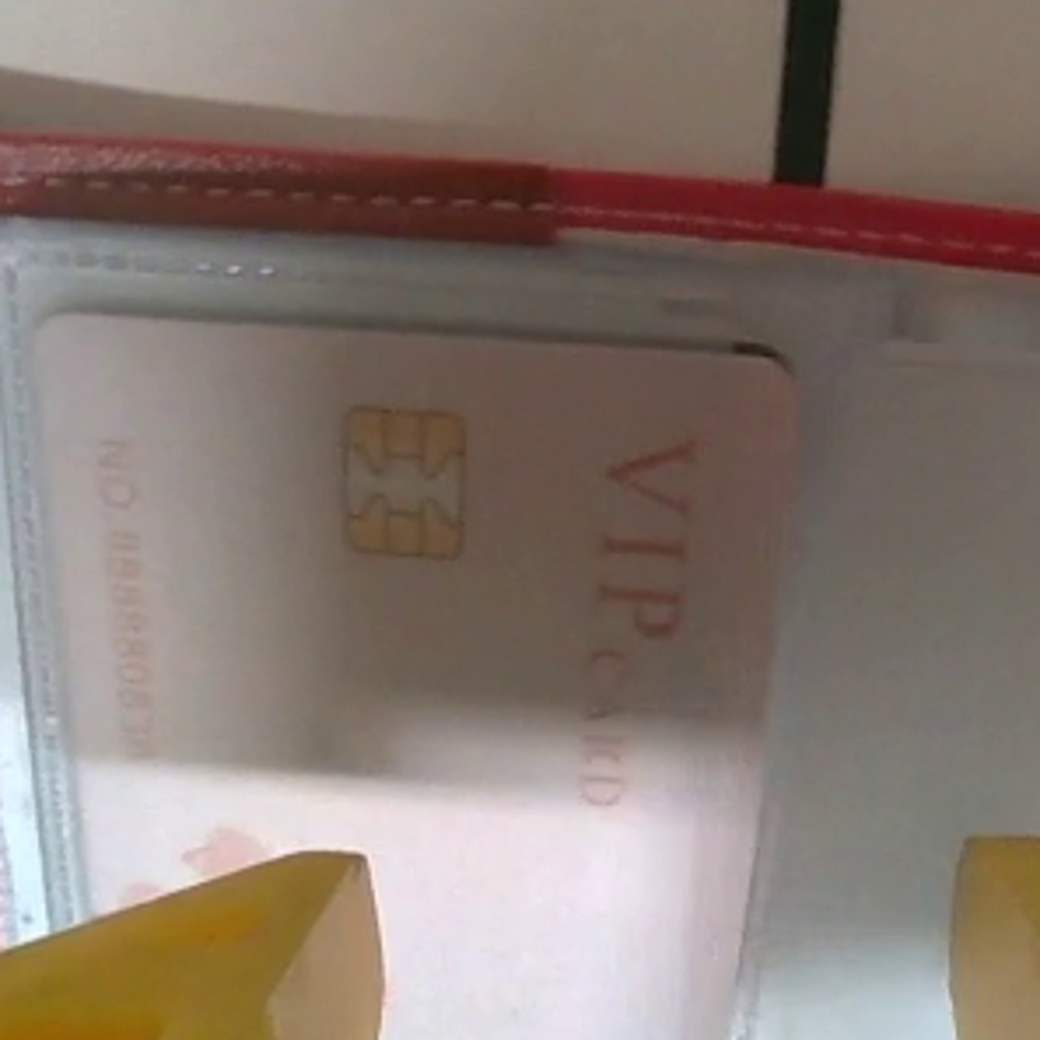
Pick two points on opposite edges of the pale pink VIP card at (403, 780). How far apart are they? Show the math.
Physical size ≈ 6.2 cm
Edge pixels: (9, 747), (759, 811)
Size in the image = sqrt((759 - 9)^2 + (811 - 747)^2) = 753 px
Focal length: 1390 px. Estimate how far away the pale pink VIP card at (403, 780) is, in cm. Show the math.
Depth = focal length * physical size / size in the image = 1390 * 6.2 / 753 = 11.4 cm
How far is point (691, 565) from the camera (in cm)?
10.3
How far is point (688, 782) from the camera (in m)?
0.110
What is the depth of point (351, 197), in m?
0.101
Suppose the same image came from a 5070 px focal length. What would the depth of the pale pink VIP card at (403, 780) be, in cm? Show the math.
Depth = focal length * physical size / size in the image = 5070 * 6.2 / 753 = 41.7 cm
